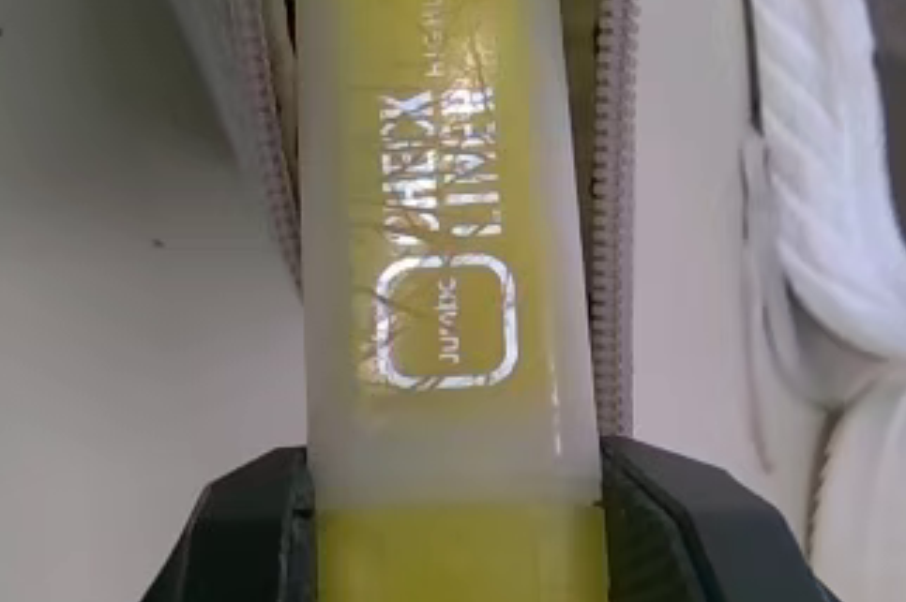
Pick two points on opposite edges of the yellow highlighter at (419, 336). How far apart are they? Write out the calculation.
Real size: about 2.3 cm
Endpoints: (309, 340), (576, 331)
Size in the image = sqrt((576 - 309)^2 + (340 - 331)^2) = 267 px
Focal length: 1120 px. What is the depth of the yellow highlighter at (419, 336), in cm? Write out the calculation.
Depth = focal length * real size / size in the image = 1120 * 2.3 / 267 = 9.6 cm
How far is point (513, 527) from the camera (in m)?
0.09
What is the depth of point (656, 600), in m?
0.08
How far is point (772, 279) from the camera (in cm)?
37.2
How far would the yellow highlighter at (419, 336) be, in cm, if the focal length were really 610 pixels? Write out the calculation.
Depth = focal length * real size / size in the image = 610 * 2.3 / 267 = 5.3 cm
